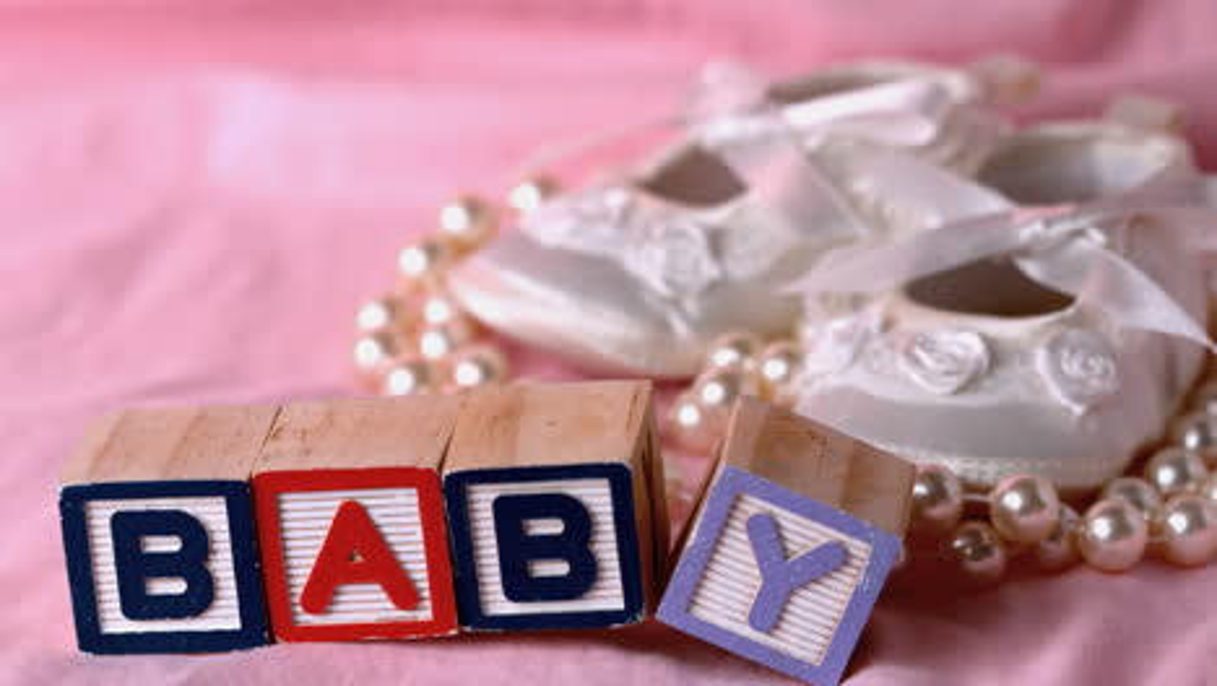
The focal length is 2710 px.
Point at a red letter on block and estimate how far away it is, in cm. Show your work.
Location: (357, 562)
Edge pixels: (321, 552), (417, 591)
Span in the image = sqrt((417 - 321)^2 + (591 - 552)^2) = 104 px
Actual span: about 1.5 cm
Distance from the camera = focal length * actual span / span in the image = 2710 * 1.5 / 104 = 39.1 cm
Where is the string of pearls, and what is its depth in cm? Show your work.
Location: (430, 313)
Edge pixels: (391, 393), (526, 180)
Span in the image = sqrt((526 - 391)^2 + (393 - 180)^2) = 252 px
Actual span: about 4.9 cm
Distance from the camera = focal length * actual span / span in the image = 2710 * 4.9 / 252 = 52.7 cm
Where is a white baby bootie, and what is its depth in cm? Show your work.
Location: (726, 211)
Edge pixels: (497, 331), (1023, 66)
Span in the image = sqrt((1023 - 497)^2 + (331 - 66)^2) = 589 px
Actual span: about 10.9 cm
Distance from the camera = focal length * actual span / span in the image = 2710 * 10.9 / 589 = 50.2 cm
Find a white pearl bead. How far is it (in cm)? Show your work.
Location: (1111, 536)
Edge pixels: (1101, 570), (1124, 502)
Span in the image = sqrt((1124 - 1101)^2 + (570 - 502)^2) = 72 px
Actual span: about 1.1 cm
Distance from the camera = focal length * actual span / span in the image = 2710 * 1.1 / 72 = 41.4 cm
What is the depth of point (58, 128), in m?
0.63
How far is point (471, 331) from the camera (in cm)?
52.4
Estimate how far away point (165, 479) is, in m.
0.40
